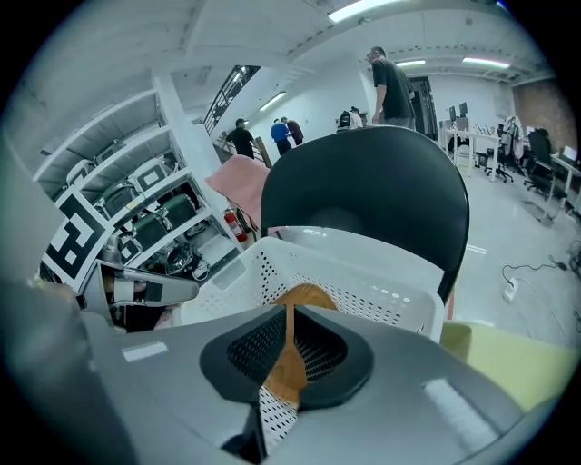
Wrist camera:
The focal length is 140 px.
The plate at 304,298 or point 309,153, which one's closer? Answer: point 309,153
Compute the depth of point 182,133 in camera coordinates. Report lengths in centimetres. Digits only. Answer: 102
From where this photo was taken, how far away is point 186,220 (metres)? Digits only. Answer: 1.07
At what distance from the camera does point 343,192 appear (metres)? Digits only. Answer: 0.22
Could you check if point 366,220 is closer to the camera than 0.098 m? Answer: Nope
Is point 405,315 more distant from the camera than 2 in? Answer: Yep
